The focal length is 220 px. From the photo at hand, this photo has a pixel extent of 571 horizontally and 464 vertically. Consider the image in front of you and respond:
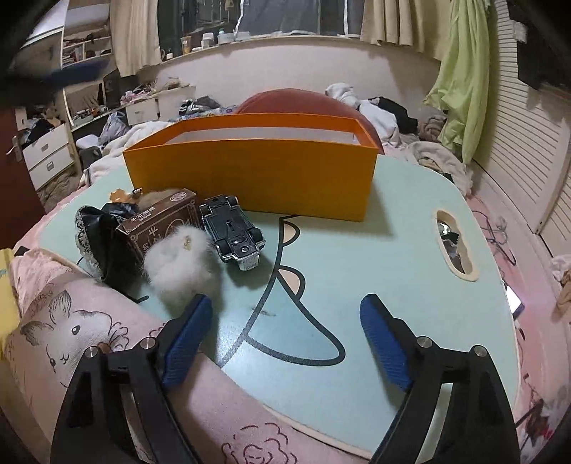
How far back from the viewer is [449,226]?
0.193 metres

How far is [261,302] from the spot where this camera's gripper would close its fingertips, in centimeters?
1.5

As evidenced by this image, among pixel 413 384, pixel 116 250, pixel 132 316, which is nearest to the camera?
pixel 413 384

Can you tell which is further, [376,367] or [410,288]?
[410,288]

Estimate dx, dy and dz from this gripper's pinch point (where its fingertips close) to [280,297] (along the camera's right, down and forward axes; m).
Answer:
(-0.004, -0.001, 0.002)

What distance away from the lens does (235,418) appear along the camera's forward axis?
6.4 centimetres

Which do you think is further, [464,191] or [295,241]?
[464,191]

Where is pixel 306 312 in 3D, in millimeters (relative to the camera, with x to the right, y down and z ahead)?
(12, 42, 123)

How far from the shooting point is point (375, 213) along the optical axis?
19.9 centimetres

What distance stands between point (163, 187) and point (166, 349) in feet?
0.586

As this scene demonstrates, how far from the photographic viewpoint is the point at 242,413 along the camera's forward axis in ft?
0.222

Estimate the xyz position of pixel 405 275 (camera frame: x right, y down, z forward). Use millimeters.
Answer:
(89, 26, 143)

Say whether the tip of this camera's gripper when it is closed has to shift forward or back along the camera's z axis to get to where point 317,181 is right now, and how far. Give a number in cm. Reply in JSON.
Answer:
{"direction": "forward", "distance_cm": 3.7}

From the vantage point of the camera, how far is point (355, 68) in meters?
1.007

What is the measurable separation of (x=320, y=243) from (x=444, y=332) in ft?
0.374

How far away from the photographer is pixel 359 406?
80mm

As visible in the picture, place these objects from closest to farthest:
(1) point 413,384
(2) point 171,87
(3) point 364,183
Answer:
(1) point 413,384 < (3) point 364,183 < (2) point 171,87

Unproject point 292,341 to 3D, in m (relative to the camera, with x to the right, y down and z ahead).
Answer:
(0.004, 0.055, 0.109)

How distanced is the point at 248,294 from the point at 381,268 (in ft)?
0.312

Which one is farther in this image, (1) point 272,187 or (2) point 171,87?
(2) point 171,87

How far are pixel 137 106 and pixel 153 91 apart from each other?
0.180 m

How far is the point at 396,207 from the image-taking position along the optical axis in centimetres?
20.8

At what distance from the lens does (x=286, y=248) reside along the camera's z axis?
0.163 metres

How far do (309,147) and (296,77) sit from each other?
143.1 cm

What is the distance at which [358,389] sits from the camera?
8.7 cm

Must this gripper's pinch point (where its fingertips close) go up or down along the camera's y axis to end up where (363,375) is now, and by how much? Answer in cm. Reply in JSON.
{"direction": "down", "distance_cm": 3.4}

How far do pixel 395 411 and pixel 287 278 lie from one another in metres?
0.106
